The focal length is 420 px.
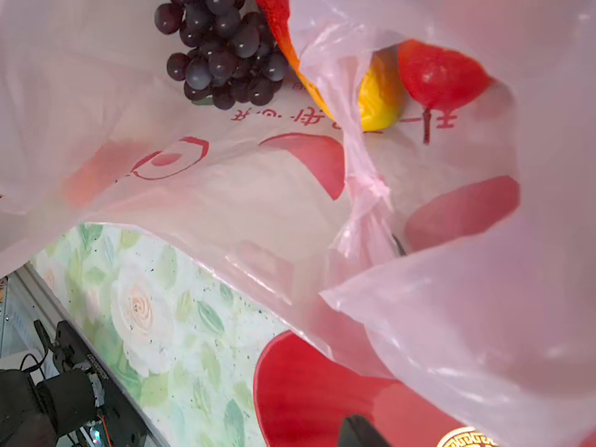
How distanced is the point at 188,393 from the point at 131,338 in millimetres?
94

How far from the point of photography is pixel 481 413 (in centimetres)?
13.0

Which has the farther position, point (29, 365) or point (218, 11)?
point (29, 365)

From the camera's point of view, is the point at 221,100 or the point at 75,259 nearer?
the point at 221,100

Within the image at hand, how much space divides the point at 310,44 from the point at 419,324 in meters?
0.09

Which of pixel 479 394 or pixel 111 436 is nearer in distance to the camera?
pixel 479 394

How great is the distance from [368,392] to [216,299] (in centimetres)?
14.1

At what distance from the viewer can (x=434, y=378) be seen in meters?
0.13

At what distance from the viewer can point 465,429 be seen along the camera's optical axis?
263mm

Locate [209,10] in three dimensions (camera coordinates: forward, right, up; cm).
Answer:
(24.3, -5.5, 12.2)

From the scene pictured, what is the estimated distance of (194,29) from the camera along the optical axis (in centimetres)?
24.7

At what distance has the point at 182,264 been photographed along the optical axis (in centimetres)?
38.1

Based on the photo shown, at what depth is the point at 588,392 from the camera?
0.12 metres

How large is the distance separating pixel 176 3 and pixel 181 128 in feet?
0.26

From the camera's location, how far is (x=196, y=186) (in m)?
0.23

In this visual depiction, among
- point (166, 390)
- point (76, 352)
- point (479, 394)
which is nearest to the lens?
point (479, 394)

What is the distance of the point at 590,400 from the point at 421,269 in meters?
0.04

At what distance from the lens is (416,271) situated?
0.443 feet

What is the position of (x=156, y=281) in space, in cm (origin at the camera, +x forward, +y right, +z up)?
(40.4, -14.5, -5.6)

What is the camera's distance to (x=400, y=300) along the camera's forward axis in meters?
0.14

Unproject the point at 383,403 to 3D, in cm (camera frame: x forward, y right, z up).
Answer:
(28.6, 4.8, -10.5)

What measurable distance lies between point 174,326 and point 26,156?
244mm

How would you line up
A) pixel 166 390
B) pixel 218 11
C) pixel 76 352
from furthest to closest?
pixel 76 352
pixel 166 390
pixel 218 11
